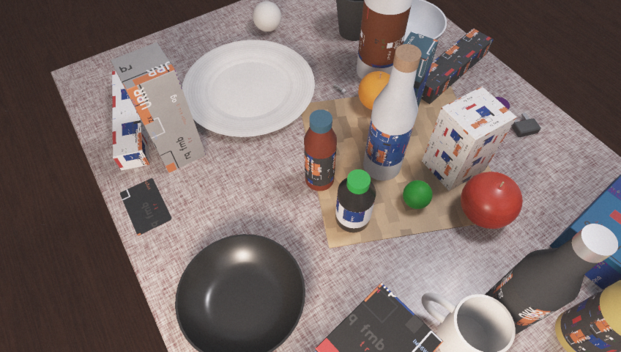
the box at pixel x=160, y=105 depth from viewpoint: 58.1 cm
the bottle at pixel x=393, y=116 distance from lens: 55.7 cm
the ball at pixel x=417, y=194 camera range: 61.9 cm
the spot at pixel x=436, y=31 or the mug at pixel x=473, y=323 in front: The mug at pixel x=473, y=323
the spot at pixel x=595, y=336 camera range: 48.7 cm
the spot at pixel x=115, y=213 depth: 65.3 cm
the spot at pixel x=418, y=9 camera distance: 86.3 cm
